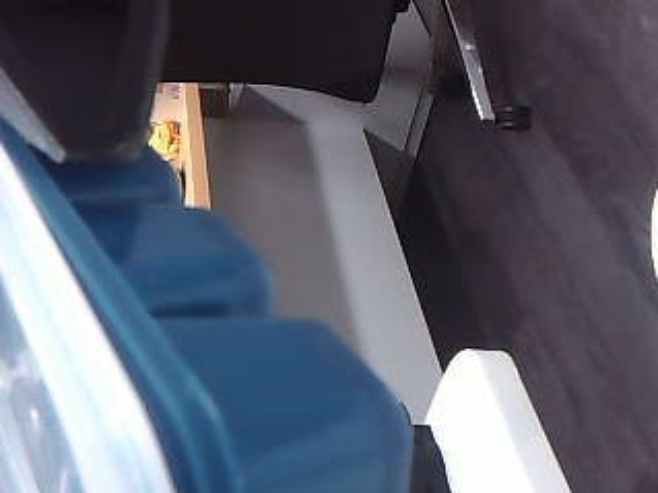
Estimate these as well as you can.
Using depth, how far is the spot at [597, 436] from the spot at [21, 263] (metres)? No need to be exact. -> 1.74 metres
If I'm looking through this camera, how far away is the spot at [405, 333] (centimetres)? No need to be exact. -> 212 centimetres
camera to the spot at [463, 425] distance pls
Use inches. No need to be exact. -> 20 inches
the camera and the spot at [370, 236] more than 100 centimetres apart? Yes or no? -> yes
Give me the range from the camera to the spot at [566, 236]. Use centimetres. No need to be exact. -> 188 centimetres
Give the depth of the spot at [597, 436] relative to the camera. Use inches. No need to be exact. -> 69 inches
